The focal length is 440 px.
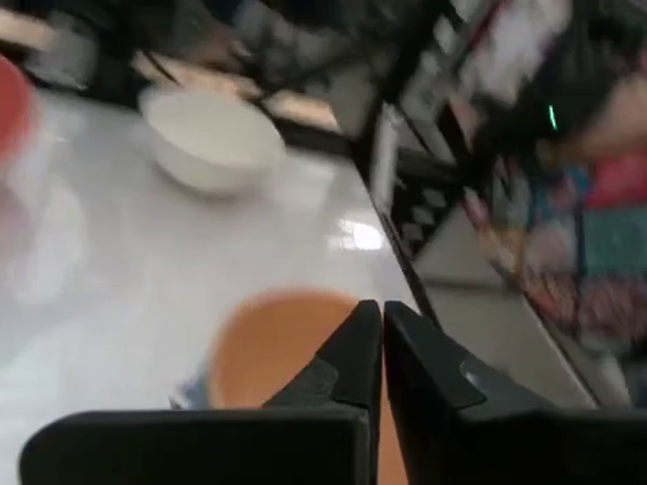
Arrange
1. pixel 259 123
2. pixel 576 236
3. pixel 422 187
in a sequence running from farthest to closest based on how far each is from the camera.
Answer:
pixel 576 236
pixel 422 187
pixel 259 123

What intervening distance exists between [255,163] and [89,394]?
26.4cm

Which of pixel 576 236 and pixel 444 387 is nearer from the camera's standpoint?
pixel 444 387

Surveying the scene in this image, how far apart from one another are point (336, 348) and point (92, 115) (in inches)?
21.97

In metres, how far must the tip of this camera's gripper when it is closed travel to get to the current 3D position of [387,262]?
0.465

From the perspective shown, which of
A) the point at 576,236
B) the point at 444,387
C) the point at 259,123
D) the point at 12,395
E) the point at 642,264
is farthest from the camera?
the point at 576,236

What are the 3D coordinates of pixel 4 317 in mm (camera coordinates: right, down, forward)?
(-232, 55, 324)

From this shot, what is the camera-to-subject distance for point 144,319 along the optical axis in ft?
1.204

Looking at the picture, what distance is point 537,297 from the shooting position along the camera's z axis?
240.0cm

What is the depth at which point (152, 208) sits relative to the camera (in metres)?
0.462

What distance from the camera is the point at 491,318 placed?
2.084 metres

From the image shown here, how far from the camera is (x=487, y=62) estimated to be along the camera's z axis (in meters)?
3.018

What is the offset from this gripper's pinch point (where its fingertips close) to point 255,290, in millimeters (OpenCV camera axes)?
(-82, 28, 330)

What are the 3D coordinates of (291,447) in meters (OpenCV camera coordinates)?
(-0.003, 0.017, 0.036)

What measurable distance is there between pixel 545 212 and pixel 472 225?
0.461 m

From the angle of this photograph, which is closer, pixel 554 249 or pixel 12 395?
pixel 12 395

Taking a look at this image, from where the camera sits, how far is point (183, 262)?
42.8 cm

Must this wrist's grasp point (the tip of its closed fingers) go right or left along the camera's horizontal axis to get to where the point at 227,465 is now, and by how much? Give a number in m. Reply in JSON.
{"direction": "left", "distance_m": 0.023}

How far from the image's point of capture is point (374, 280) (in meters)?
0.527

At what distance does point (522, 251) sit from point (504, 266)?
142mm

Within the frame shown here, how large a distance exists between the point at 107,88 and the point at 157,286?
0.296m

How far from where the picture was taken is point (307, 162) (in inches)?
26.16

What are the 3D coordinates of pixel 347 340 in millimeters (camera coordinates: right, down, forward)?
(5, 19, 83)

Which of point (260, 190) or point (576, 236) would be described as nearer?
point (260, 190)

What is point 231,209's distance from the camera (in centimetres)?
51.3

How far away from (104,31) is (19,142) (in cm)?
23.0

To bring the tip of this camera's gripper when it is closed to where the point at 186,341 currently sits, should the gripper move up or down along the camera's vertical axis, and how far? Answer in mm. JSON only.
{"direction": "down", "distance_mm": 63}
